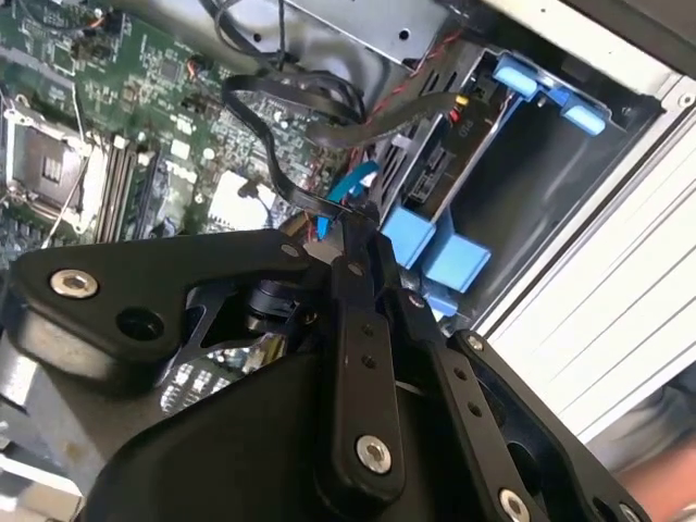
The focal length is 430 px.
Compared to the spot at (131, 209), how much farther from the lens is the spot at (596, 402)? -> My estimate is 0.094 m.
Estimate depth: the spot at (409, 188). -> 0.198 m.
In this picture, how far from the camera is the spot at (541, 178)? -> Its depth is about 0.225 m.
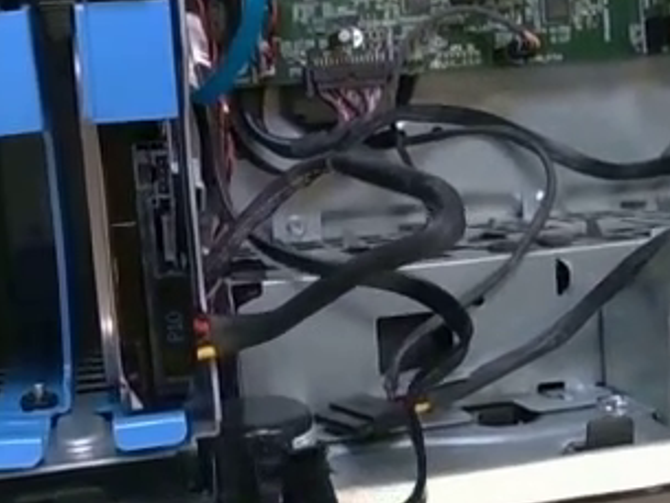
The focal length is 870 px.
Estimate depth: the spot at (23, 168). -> 0.315 m.
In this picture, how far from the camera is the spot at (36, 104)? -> Its depth is about 0.180 m.
